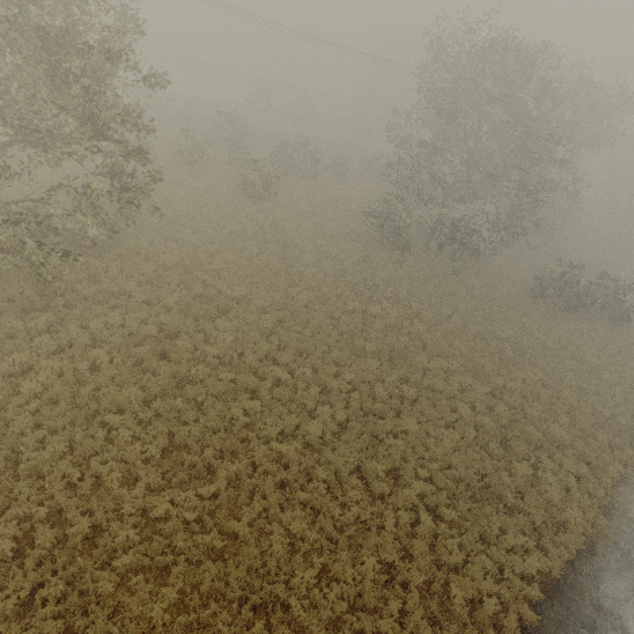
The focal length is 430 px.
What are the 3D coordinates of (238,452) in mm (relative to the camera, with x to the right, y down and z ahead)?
(-2474, 4281, 14400)

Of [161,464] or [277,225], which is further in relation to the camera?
[277,225]

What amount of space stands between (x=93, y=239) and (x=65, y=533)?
39.2 ft

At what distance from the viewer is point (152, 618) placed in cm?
1056

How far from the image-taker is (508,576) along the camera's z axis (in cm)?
1338

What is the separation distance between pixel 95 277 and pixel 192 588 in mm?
13667

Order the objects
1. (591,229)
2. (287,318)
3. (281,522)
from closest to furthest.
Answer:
(281,522) < (287,318) < (591,229)

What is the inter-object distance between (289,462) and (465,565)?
613 centimetres

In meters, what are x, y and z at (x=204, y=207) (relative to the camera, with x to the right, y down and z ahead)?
(-7.03, -7.01, 27.39)

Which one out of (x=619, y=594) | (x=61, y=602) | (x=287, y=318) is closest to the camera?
(x=61, y=602)

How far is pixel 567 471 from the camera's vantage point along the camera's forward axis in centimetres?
1746

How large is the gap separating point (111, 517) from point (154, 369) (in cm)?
540

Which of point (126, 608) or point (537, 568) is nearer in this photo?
point (126, 608)

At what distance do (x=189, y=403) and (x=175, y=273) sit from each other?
7.29 m

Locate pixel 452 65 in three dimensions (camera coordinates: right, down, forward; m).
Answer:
(7.93, -14.75, 23.92)

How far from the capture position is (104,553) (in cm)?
1136

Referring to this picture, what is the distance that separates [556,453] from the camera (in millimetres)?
17858

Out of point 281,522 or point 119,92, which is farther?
point 119,92

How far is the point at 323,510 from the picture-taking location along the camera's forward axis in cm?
1313
